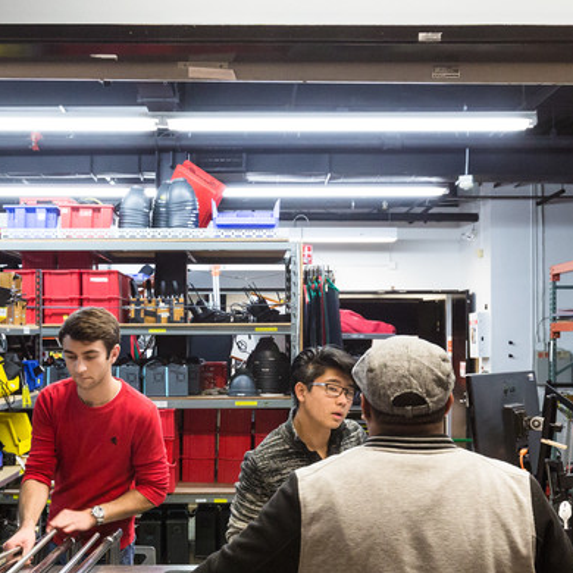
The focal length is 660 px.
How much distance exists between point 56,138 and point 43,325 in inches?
150

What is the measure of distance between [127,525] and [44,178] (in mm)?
7258

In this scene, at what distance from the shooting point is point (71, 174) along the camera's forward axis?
8.67 metres

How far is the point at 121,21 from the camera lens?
178cm

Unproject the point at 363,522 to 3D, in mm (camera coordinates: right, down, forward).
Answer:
(146, 449, 1231)

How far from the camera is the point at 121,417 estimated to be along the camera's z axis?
2874 mm

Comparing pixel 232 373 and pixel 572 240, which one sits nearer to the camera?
pixel 232 373

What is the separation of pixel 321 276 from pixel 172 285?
139 centimetres

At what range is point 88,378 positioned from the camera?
2767 mm

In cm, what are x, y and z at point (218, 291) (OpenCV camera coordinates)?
(-110, 9, 1043)

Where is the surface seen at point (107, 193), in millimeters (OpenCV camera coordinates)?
(-2425, -1257, 8839)

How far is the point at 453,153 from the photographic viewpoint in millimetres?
8956

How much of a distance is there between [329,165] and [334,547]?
26.0 ft

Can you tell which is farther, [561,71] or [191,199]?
[191,199]

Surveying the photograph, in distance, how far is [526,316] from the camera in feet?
36.0

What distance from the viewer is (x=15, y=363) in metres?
5.00

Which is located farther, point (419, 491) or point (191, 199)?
point (191, 199)

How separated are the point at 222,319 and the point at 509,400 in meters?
3.31

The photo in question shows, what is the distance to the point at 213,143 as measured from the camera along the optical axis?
336 inches

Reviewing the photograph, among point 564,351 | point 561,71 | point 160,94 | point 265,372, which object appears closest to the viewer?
point 561,71

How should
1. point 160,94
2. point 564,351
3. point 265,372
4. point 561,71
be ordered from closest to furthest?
1. point 561,71
2. point 265,372
3. point 160,94
4. point 564,351

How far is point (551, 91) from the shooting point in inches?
293

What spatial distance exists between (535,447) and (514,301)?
353 inches
